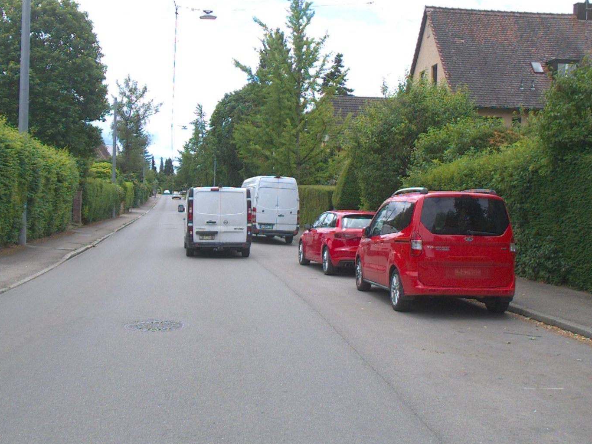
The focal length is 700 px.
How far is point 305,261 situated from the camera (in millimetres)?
18321

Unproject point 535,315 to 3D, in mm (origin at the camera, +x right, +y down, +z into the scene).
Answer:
(3359, 1249, 10007)

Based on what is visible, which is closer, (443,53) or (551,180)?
(551,180)

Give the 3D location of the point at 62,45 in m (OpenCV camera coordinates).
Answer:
(-11.70, -8.42, 34.44)

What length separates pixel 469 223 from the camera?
32.7ft

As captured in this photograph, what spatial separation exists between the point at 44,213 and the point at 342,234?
12.9 m

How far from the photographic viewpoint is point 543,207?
1315 centimetres

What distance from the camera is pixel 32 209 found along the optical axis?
21706mm

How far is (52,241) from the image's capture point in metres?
23.4

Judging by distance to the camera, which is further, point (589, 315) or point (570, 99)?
point (570, 99)

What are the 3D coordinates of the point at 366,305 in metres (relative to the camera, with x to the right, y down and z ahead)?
(1.07, 1.20, 10.71)

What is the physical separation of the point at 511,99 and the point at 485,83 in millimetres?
1505

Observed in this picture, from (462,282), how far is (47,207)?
59.7 feet

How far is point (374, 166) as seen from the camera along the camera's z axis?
26.1 m

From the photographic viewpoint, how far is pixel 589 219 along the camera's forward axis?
11682 mm

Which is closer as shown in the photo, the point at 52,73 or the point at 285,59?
the point at 52,73

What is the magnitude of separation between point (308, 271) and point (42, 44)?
24426mm

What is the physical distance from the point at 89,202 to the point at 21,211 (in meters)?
17.4

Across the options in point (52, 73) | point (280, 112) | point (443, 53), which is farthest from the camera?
point (280, 112)

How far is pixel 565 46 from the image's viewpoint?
1444 inches

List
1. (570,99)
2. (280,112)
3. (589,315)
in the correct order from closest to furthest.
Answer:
(589,315)
(570,99)
(280,112)

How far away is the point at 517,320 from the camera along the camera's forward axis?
32.5 feet

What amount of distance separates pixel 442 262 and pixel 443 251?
0.48 feet
